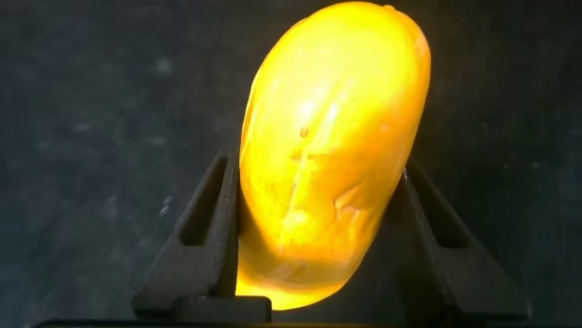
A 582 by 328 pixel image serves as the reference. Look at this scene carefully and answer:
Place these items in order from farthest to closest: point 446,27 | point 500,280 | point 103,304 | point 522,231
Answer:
1. point 103,304
2. point 522,231
3. point 446,27
4. point 500,280

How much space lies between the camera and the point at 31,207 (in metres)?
0.158

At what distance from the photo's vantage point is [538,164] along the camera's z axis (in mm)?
136

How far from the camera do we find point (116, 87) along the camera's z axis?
13.7cm

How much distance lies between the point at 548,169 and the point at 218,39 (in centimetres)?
16.3

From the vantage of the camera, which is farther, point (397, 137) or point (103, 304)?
point (103, 304)

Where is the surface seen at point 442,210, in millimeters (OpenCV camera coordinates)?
(51, 14, 98)

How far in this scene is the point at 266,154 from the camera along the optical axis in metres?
0.097

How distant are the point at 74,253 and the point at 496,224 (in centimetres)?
22.7

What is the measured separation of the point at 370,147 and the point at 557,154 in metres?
0.108

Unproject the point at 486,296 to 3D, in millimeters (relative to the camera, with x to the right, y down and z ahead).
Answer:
(50, 33, 74)

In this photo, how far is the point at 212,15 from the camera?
0.413 feet

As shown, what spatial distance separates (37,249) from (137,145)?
91mm

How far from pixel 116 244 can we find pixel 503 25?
216mm

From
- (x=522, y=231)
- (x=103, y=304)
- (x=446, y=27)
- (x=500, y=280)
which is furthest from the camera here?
(x=103, y=304)

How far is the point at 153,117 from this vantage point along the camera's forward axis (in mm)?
140

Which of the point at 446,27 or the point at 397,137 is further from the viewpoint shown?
the point at 446,27

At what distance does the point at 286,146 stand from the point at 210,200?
0.035 m

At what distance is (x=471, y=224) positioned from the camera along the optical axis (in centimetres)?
14.8

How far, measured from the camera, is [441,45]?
0.422 feet

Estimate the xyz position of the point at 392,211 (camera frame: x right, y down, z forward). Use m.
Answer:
(0.041, 0.018, 0.116)

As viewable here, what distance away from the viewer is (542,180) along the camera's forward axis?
0.454 ft

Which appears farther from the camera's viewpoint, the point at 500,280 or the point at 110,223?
the point at 110,223
